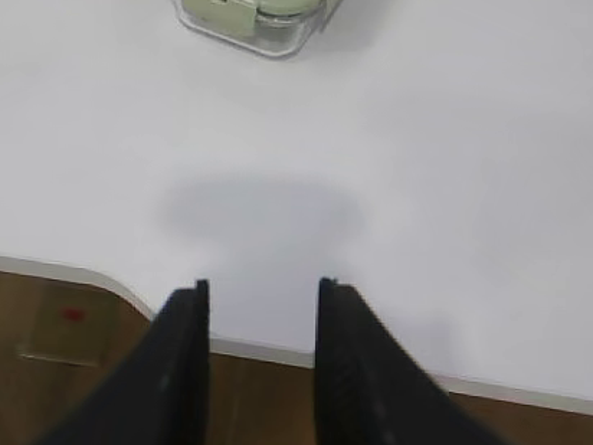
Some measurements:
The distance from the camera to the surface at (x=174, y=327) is 10.1cm.
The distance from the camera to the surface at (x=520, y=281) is 36.0cm.
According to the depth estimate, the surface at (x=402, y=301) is 34.8cm from the camera.
